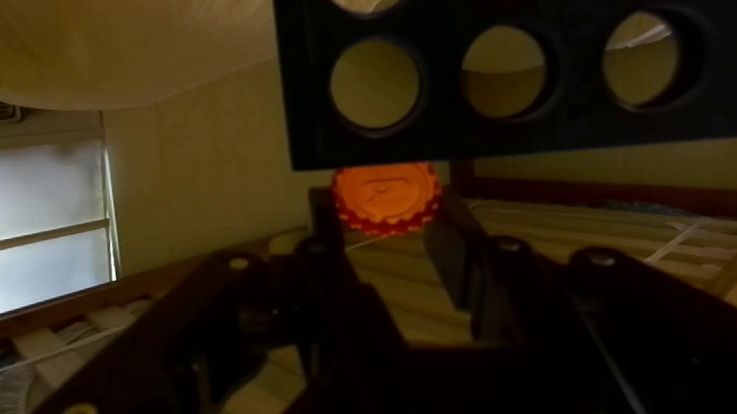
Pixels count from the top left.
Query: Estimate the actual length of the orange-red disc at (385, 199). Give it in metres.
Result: Around 0.031 metres.
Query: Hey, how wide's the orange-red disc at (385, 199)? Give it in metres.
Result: Around 0.020 metres.
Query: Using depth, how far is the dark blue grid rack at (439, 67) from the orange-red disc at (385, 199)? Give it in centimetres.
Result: Around 3.9 centimetres.
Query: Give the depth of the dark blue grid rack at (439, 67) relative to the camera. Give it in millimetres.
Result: Around 144 millimetres.
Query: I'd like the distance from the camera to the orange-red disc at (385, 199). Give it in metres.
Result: Around 0.152 metres.
